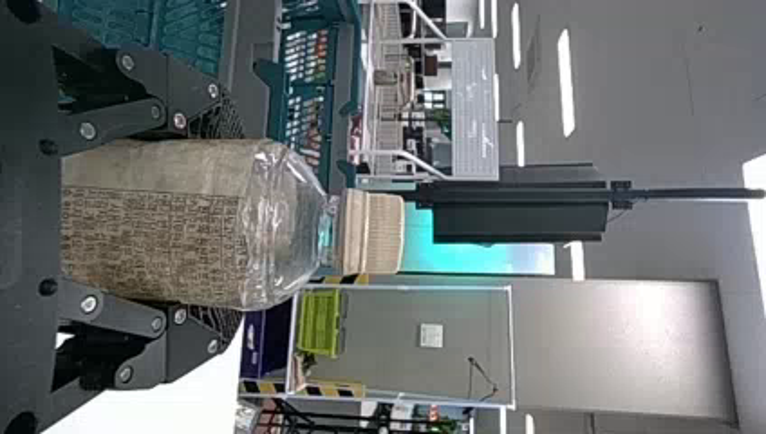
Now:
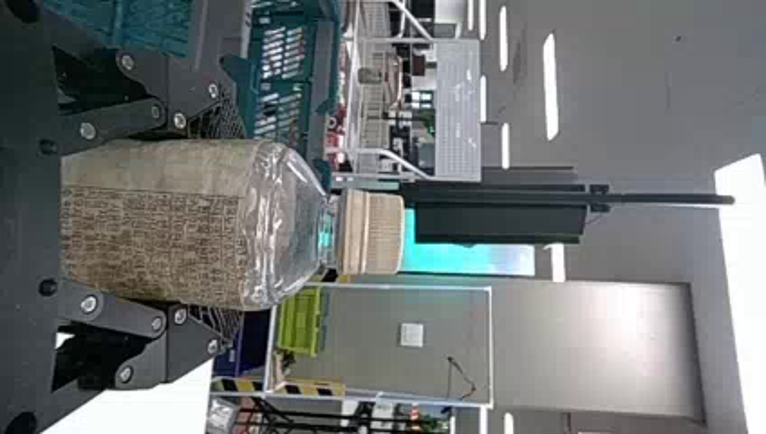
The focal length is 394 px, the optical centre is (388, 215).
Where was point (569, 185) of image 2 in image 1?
[590, 182]
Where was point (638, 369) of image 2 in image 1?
[665, 369]
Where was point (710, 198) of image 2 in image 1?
[739, 192]
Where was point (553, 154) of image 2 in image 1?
[570, 151]
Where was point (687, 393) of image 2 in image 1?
[717, 393]
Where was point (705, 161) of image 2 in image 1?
[728, 156]
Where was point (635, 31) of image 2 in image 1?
[653, 24]
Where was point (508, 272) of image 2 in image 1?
[528, 271]
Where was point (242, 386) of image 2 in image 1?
[264, 387]
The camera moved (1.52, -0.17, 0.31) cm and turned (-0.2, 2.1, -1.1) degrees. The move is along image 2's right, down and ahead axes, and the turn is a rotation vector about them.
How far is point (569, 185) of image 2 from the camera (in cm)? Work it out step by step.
Same point in image 1: (590, 182)
Lens distortion: small
With the camera's turn undone = (590, 182) rotated by (0.2, -2.1, 1.1) degrees = (573, 185)
Parallax in x = 573 - 569 = 4 px, too small to triangulate
Depth ≈ 162.4 cm
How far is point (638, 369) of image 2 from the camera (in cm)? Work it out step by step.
Same point in image 1: (665, 369)
Lens distortion: small
With the camera's turn undone = (665, 369) rotated by (0.2, -2.1, 1.1) degrees = (641, 369)
Parallax in x = 641 - 638 = 3 px, too small to triangulate
Depth ≈ 209.1 cm
